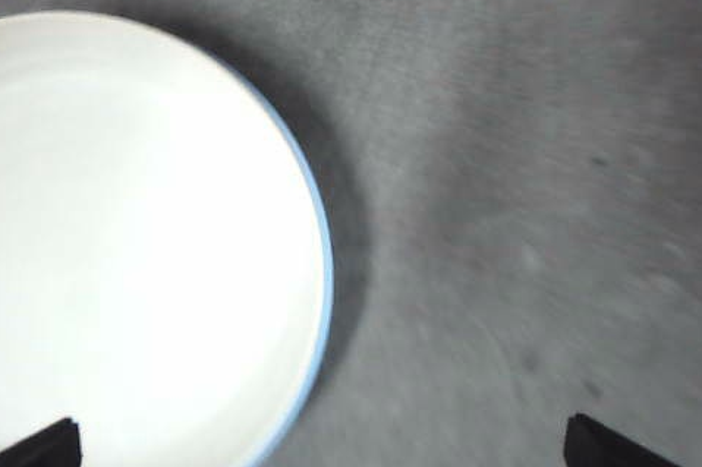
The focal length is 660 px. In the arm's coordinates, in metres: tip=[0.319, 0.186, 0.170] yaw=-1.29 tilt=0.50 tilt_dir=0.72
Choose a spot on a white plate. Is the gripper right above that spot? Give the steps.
White plate: pixel (76, 265)
Where the gripper would land: (402, 382)
Error right in the image ≈ -0.131 m
Error up in the image ≈ 0.045 m
Image right, in the arm's axes = (cos(yaw), sin(yaw)) = (cos(-1.29), sin(-1.29)) = (0.277, -0.961)
Image up, in the arm's axes = (-sin(yaw), cos(yaw)) = (0.961, 0.277)
Move = error right × image right + error up × image up = -0.131 × (0.277, -0.961) + 0.045 × (0.961, 0.277) = (0.007, 0.138) m
Goal = tip + move = (0.319, 0.186) + (0.007, 0.138) = (0.326, 0.324) m
Length of the move = √(0.007² + 0.138²) = 0.138 m
Lined up (within 0.02 m)? 0.138 ≥ 0.02, so no
